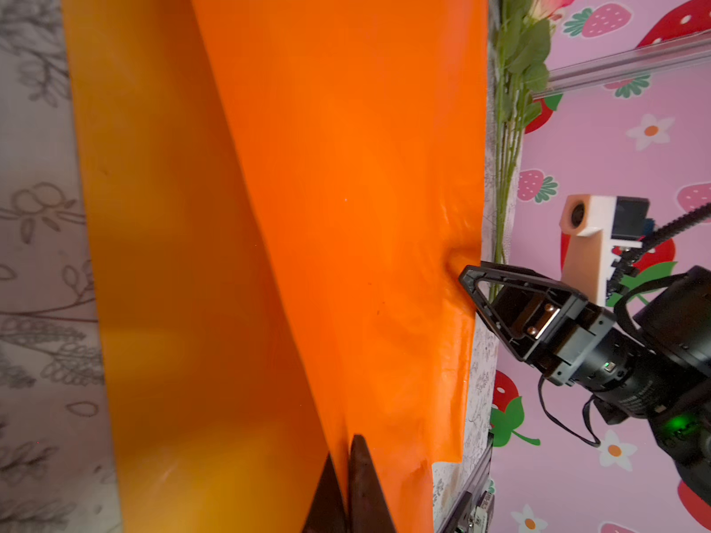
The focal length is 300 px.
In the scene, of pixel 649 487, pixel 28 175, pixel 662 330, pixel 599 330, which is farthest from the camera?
pixel 649 487

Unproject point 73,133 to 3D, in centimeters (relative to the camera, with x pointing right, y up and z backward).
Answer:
(-6.8, 3.0, -7.2)

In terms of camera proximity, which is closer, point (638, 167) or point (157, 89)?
point (157, 89)

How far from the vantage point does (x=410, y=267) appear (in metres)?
0.197

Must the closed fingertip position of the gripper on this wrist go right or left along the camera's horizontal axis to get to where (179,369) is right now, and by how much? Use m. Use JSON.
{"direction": "left", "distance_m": 0.053}

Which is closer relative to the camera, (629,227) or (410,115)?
(410,115)

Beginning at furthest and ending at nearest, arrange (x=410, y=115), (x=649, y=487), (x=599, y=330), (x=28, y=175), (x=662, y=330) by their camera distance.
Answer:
(x=649, y=487), (x=662, y=330), (x=599, y=330), (x=410, y=115), (x=28, y=175)

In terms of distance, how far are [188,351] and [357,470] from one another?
61 mm

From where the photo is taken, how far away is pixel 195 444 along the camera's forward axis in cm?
9.6

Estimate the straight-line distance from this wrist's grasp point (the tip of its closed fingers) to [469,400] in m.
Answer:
0.395

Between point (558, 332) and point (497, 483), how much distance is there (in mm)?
582

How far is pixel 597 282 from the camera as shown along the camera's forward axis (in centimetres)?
21.8

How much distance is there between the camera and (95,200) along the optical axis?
7.5 centimetres

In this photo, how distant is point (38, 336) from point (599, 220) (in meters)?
0.291

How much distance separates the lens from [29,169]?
6.6 cm

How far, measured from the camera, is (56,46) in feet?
0.227

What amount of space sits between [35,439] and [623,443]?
76.1 centimetres

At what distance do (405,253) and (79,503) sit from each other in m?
0.166

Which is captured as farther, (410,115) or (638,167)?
(638,167)

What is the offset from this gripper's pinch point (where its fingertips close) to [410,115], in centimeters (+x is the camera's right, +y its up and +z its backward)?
(3.2, 13.2, -7.6)

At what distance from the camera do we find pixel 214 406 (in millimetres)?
100

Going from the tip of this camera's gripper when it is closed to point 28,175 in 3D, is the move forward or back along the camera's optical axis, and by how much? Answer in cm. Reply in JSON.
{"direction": "back", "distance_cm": 2.6}

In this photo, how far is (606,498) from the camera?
1.725 ft

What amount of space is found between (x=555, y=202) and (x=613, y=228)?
0.480 meters

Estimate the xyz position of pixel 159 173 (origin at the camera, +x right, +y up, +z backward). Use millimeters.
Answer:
(-55, 24, -83)

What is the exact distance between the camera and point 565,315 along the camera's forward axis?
215 millimetres

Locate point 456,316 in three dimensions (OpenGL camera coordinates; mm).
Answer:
(89, -42, -264)
